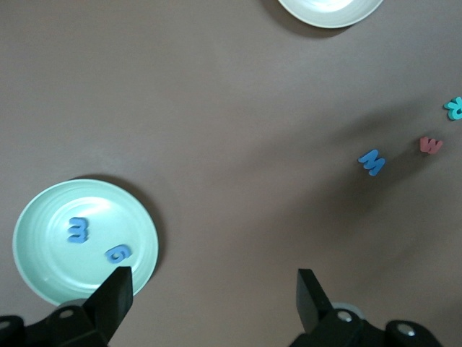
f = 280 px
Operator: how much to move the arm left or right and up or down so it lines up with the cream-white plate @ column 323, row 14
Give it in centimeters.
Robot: 14.4 cm to the right and 28.2 cm up
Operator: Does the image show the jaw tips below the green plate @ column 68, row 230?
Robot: yes
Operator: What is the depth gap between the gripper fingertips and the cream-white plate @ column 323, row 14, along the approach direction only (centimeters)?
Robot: 27.7 cm
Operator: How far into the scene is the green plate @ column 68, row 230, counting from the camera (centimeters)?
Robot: 41.5 cm
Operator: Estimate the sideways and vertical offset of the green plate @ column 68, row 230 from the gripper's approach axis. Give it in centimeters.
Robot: 23.7 cm to the left and 4.1 cm down
